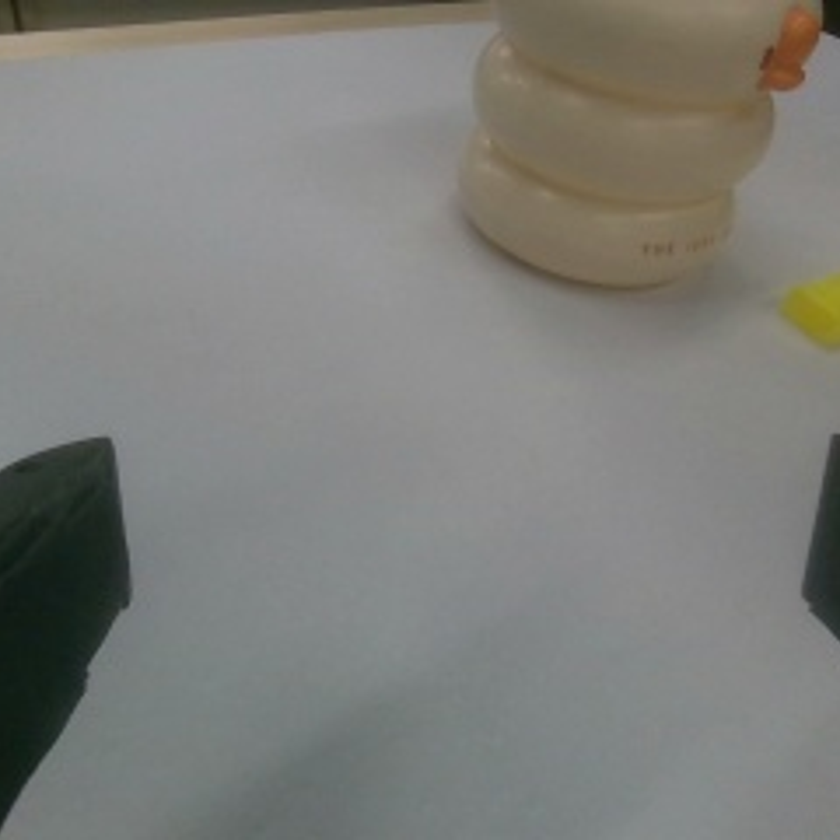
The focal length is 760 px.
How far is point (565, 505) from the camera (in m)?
0.195
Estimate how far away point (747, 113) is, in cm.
23.1
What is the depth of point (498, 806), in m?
0.140
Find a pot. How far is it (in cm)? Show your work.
Position in the image: (617, 148)
Edge pixels: (470, 143), (768, 143)
Size in the image = 768 - 470 = 298 px
True size ≈ 9.7 cm
Depth = focal length * true size / size in the image = 760 * 9.7 / 298 = 24.7 cm
